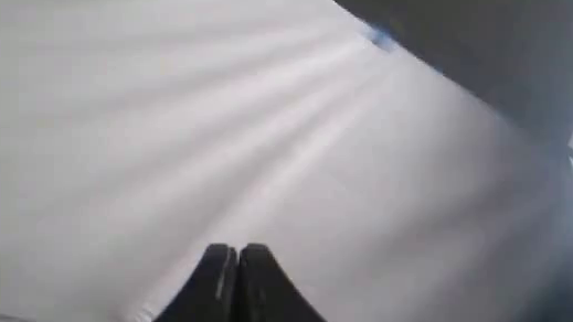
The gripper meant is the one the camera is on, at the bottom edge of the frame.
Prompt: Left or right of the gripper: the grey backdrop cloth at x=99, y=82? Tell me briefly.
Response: My answer: left.

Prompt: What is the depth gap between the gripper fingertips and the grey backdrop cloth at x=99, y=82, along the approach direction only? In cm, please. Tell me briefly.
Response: 42.5 centimeters or so.

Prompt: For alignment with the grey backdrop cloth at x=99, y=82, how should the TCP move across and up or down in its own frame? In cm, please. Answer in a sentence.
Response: It's 12.4 centimeters left and 4.2 centimeters down in the gripper's frame.

